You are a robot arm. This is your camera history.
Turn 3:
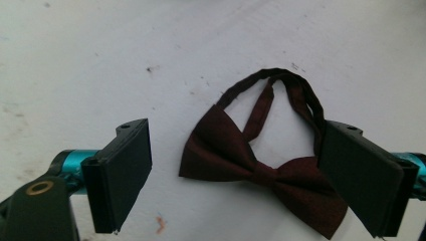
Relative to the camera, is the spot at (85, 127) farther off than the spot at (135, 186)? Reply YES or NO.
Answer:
YES
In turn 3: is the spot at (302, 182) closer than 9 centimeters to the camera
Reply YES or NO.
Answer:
NO
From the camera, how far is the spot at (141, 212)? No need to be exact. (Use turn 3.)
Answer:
16 centimeters
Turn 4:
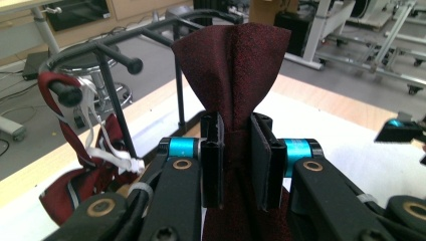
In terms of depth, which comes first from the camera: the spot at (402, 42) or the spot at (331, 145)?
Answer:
The spot at (331, 145)
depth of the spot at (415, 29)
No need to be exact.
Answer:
247 centimeters
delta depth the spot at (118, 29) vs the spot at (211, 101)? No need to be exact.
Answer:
239 centimeters
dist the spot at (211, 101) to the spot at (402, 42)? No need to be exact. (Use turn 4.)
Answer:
295 centimeters
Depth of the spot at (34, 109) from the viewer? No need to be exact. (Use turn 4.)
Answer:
142 centimeters
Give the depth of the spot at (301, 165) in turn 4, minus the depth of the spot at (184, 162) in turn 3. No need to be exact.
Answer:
-10 centimeters
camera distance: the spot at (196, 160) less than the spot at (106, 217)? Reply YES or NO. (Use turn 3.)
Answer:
NO
